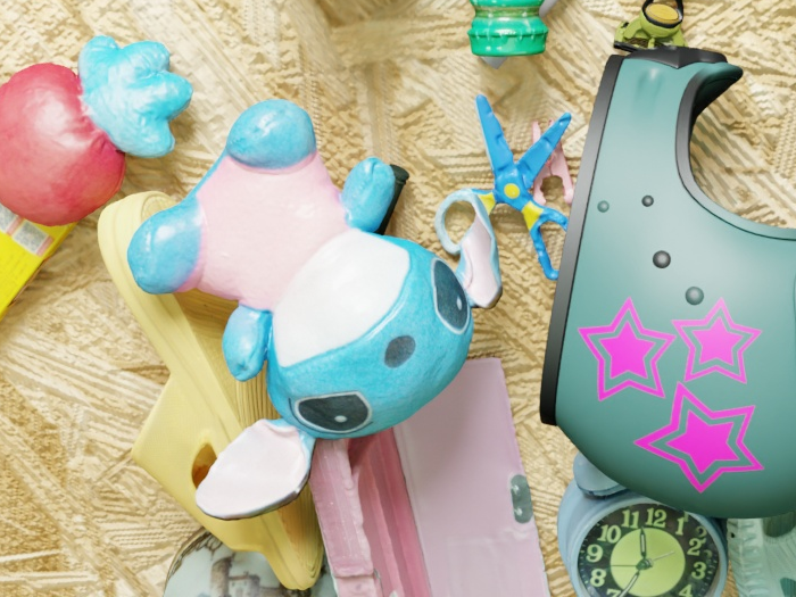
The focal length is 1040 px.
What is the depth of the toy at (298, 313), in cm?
58.4
